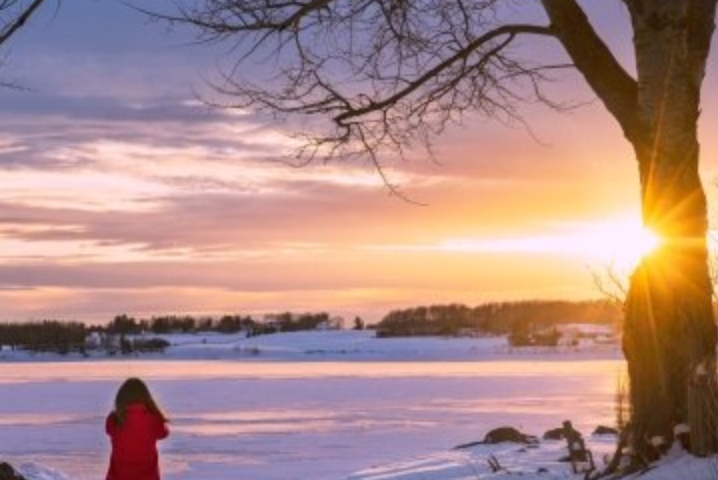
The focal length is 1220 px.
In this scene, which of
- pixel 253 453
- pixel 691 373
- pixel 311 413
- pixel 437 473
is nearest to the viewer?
pixel 691 373

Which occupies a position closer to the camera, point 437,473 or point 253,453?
point 437,473

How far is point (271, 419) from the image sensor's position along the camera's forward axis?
36.9 metres

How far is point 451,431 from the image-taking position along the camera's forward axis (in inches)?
1248

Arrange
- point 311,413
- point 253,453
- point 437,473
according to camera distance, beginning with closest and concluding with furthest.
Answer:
point 437,473, point 253,453, point 311,413

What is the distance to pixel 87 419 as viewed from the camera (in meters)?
37.9

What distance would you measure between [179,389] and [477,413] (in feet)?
69.9

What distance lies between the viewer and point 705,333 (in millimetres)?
12778

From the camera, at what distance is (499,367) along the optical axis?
3107 inches

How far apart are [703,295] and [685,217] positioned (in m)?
0.84

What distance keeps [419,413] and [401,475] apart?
2030 centimetres

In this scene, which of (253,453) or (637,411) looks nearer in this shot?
(637,411)

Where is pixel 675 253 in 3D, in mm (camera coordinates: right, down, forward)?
(3294, 136, 12869)

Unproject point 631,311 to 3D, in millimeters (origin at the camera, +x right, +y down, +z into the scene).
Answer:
(2943, 770, 13339)

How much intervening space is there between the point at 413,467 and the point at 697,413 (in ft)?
26.4

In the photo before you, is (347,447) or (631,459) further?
(347,447)

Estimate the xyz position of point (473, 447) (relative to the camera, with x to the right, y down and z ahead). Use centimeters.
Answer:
(206, 374, 2213)

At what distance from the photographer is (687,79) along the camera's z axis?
12.6 meters

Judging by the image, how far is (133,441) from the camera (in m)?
9.68

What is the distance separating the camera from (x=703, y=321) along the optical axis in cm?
1281

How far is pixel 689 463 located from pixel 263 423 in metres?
24.1

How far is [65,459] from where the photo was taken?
87.5 ft

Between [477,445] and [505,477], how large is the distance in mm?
6604
